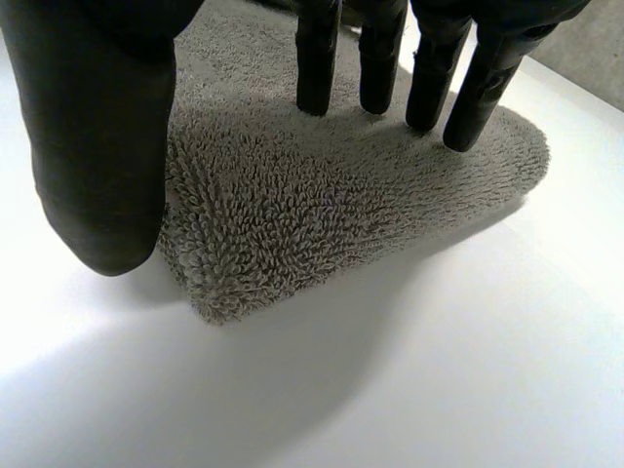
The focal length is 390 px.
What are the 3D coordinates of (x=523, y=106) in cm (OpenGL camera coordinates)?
(26.0, 15.0, -46.1)

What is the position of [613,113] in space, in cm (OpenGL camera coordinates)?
(43.8, 16.8, -54.7)

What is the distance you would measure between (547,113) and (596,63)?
0.218 meters

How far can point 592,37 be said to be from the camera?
1.898 ft

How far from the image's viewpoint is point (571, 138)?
1.419ft

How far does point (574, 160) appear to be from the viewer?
1.298 ft

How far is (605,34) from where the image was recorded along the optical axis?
1.858 feet

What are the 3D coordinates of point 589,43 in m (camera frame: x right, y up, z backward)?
(0.430, 0.287, -0.582)

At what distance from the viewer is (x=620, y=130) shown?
0.505 metres

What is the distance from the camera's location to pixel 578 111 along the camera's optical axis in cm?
50.8

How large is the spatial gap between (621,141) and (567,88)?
5.33 inches

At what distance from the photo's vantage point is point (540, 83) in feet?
1.790

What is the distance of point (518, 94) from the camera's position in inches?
19.10

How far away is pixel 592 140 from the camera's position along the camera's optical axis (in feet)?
1.465
